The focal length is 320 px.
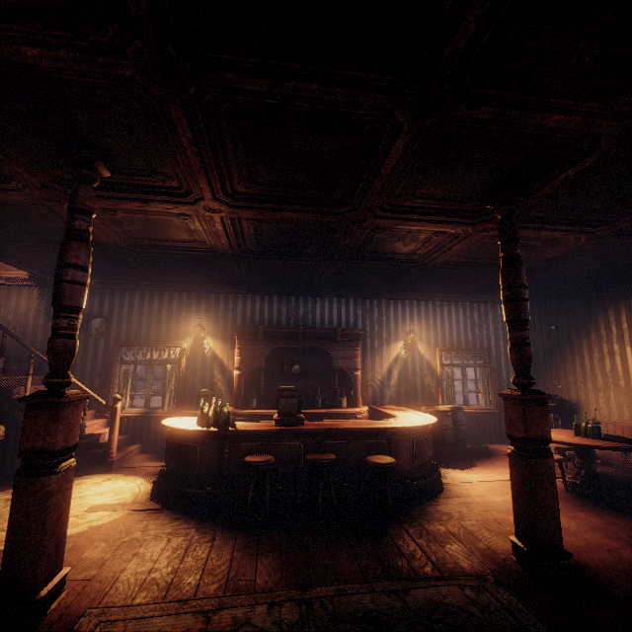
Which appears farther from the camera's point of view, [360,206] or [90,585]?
[360,206]

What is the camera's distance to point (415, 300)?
28.4 feet

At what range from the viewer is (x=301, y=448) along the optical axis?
4910 millimetres

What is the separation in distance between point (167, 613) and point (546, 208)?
5763 millimetres

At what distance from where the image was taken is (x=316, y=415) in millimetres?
7023

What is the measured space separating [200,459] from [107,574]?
72.9 inches

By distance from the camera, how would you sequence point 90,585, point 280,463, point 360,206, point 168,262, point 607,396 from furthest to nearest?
point 607,396
point 168,262
point 280,463
point 360,206
point 90,585

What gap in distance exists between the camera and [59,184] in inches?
142

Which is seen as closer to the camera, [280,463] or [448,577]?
[448,577]

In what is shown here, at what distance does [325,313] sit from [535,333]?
576 cm

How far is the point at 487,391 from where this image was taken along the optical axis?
8469mm

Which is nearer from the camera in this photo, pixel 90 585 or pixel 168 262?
pixel 90 585

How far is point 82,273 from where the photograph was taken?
288cm

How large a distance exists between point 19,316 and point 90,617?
24.3 feet

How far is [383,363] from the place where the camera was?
825cm

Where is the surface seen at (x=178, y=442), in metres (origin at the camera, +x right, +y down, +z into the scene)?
(-2.17, 2.00, 4.97)

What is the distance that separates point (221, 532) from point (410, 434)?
10.3 feet

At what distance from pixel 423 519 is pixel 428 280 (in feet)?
16.4

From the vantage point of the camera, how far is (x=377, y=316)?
27.7ft

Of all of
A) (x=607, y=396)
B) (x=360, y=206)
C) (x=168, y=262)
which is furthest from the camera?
(x=607, y=396)

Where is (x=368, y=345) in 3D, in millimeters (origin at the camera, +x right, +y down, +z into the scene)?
(1385, 763, 8281)

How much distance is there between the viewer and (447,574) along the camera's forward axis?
2.94m

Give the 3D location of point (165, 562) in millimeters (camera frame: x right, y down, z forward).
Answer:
(-1486, 2432, 3119)
